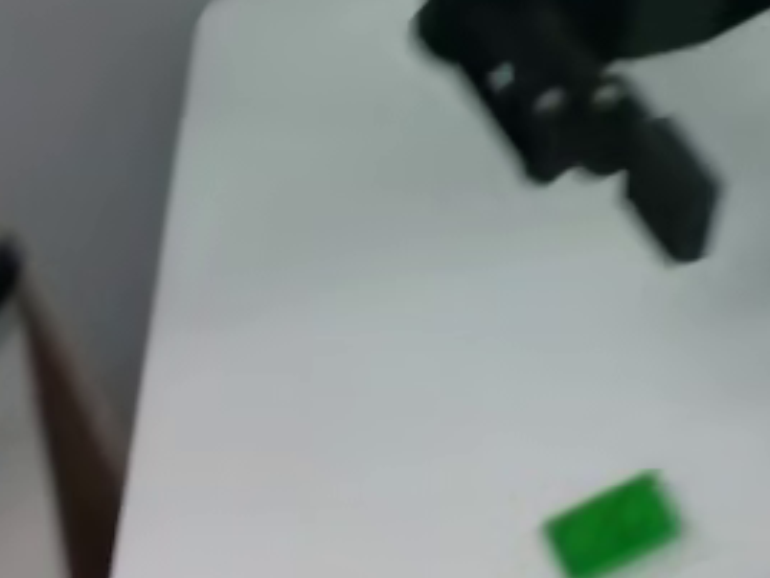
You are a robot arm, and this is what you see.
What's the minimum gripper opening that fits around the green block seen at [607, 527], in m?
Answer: 0.018 m
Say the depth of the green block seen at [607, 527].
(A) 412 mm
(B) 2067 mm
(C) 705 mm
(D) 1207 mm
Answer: A
